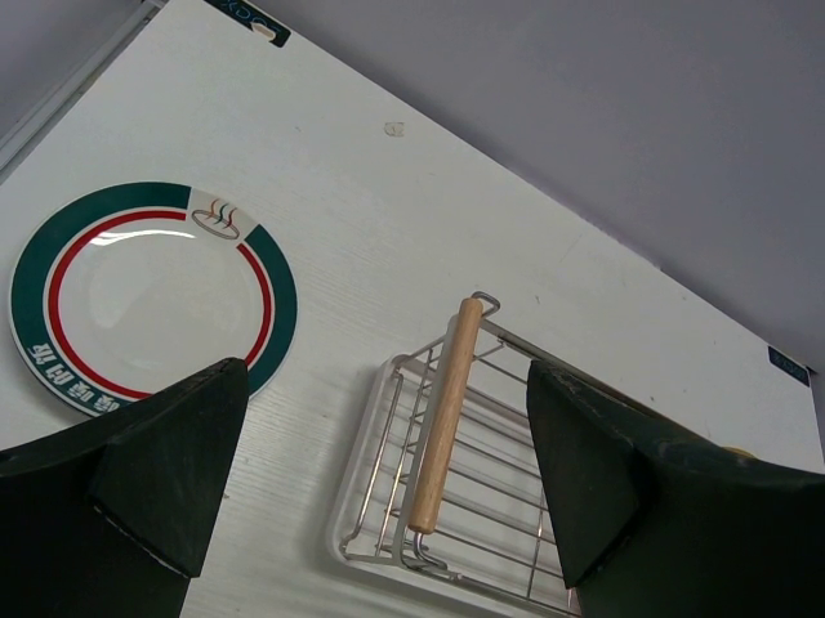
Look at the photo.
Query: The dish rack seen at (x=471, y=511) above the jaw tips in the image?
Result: no
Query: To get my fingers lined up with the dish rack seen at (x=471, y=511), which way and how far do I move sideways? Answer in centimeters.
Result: 6.7 centimeters to the right
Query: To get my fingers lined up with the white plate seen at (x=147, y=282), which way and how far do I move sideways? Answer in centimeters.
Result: 19.8 centimeters to the left
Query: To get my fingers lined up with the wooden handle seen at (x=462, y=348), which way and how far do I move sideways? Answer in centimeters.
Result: 4.1 centimeters to the right
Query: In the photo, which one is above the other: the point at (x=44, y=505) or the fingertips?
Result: the fingertips
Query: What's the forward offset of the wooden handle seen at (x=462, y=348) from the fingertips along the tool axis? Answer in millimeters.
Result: 98 millimeters
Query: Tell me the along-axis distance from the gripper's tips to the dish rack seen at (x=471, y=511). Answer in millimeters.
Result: 71 millimeters
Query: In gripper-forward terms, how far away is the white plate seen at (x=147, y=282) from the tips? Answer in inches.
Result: 7.4 inches
